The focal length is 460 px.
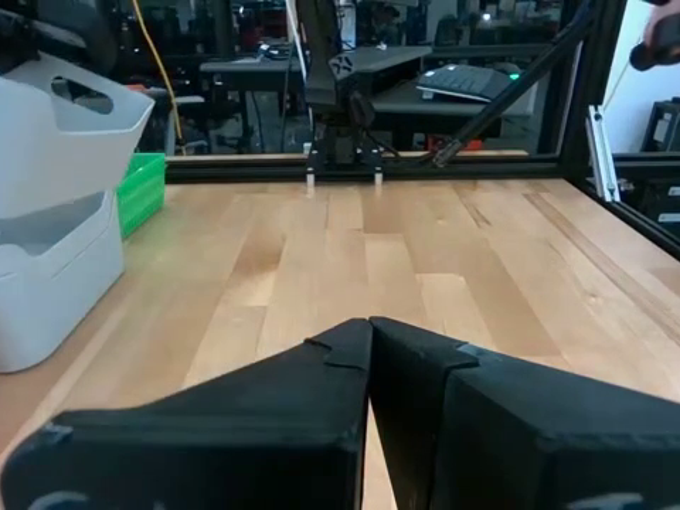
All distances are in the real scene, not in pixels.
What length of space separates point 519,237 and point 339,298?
251 mm

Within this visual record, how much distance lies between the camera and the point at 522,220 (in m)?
0.597

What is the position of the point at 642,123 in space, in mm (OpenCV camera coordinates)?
(1841, -798, 2825)

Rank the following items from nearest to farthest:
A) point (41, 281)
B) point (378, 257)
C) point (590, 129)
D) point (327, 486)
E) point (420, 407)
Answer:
point (327, 486)
point (420, 407)
point (41, 281)
point (378, 257)
point (590, 129)

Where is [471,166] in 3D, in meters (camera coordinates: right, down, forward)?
(0.212, -0.143, 0.749)

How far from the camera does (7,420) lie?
11.67 inches

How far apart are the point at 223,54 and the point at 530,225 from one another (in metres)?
0.904

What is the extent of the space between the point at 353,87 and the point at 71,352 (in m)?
0.519

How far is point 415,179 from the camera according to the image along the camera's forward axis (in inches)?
29.36

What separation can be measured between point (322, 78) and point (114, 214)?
0.365 meters

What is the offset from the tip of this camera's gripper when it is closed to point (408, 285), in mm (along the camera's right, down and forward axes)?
(60, 10, 344)

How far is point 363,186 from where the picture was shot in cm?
71.6

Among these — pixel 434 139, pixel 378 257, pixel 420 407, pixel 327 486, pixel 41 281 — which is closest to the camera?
pixel 327 486

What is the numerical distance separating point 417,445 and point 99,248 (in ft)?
1.385

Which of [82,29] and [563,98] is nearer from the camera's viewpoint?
[82,29]

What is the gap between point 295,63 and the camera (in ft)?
3.436

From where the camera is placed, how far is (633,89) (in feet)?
9.039

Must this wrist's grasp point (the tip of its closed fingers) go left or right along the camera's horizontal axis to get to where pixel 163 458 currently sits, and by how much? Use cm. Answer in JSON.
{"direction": "left", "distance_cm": 2.1}

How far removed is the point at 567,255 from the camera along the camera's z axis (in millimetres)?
506

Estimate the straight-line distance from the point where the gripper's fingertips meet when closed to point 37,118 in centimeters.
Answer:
25.5

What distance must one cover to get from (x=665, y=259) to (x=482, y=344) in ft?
0.908

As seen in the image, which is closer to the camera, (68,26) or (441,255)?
(68,26)

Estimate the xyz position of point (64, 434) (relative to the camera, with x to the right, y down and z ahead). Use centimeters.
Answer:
(-2.2, 1.5, 3.6)

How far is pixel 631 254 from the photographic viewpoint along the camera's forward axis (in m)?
0.508

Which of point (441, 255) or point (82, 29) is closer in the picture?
point (82, 29)

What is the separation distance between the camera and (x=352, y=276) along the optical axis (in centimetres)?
46.8

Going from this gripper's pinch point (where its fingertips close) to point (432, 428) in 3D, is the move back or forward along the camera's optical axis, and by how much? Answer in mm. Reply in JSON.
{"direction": "back", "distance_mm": 50}
